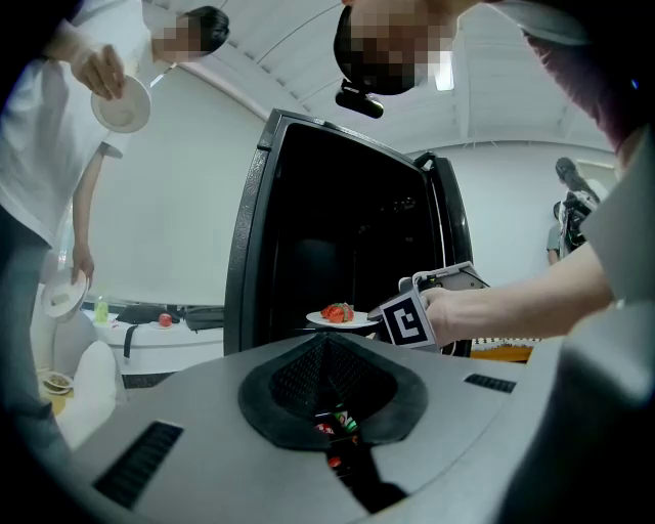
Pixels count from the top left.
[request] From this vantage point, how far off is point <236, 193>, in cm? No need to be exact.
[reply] 119 cm
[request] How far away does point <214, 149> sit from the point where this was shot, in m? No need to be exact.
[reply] 0.98 m
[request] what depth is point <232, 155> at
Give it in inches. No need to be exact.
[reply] 45 in
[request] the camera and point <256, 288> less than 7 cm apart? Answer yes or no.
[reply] no
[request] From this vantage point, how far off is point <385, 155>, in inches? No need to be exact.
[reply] 10 in
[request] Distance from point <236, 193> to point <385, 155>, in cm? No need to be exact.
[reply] 136 cm
